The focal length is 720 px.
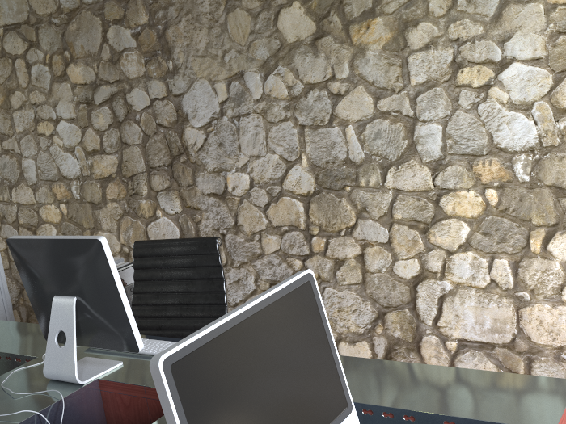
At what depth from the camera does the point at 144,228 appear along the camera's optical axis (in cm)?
382

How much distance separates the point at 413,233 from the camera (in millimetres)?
2946

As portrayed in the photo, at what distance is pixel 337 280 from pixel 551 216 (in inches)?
39.5

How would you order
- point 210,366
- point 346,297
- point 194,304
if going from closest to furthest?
point 210,366
point 194,304
point 346,297

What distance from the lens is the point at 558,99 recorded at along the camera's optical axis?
2498 mm

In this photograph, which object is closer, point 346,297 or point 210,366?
point 210,366

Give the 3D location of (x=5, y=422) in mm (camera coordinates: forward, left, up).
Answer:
(2220, 828, -629)

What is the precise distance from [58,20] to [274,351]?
2974mm

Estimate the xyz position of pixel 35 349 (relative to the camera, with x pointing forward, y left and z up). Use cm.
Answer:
(284, 95, -53)

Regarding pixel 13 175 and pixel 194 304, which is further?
pixel 13 175

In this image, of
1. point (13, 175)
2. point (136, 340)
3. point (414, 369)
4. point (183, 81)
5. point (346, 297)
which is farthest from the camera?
point (13, 175)

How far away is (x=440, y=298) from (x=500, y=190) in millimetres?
539

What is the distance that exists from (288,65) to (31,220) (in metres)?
2.10

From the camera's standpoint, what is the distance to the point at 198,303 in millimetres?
2982

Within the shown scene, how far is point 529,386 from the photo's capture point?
6.22 ft

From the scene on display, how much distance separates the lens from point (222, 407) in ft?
4.18

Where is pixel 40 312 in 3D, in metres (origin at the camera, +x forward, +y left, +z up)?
(2.60, 0.86, -0.35)

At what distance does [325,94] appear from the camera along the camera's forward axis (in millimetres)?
3020

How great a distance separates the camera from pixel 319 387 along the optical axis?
1505 millimetres

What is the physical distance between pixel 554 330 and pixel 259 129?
1509 mm

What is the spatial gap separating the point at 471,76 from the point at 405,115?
1.05 feet

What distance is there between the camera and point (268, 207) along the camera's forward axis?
11.0 feet
